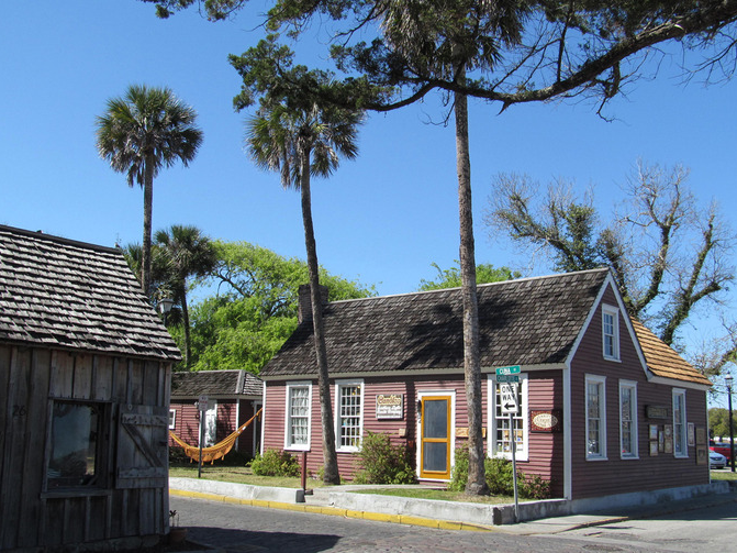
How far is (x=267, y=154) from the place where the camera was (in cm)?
2181

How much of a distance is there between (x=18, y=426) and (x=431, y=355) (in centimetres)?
1227

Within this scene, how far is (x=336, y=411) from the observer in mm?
21724

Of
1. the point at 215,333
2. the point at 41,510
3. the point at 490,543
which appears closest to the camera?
the point at 41,510

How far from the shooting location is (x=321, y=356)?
20.2m

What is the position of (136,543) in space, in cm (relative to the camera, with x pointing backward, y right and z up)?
(-1024, -313, -361)

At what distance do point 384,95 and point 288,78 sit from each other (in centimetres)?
191

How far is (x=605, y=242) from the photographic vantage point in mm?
36597

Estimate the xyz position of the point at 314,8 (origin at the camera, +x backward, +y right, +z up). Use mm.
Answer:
(-12638, -897, 4474)

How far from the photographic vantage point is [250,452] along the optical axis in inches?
1210

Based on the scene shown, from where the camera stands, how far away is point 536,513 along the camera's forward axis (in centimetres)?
1524

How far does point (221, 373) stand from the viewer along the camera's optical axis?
109ft

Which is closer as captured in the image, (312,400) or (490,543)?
(490,543)

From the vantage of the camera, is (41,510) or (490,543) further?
(490,543)

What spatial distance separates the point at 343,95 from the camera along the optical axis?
44.8ft

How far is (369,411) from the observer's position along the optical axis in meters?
21.0

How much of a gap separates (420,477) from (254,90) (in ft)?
35.5

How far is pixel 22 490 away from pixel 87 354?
1.83 m

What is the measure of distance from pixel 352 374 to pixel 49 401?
1239 cm

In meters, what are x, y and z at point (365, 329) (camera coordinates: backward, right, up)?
(-23.25, -0.10, -1.62)

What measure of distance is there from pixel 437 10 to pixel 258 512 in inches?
419

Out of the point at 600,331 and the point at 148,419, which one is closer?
the point at 148,419

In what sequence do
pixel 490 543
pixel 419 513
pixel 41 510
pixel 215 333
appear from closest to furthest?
pixel 41 510 → pixel 490 543 → pixel 419 513 → pixel 215 333
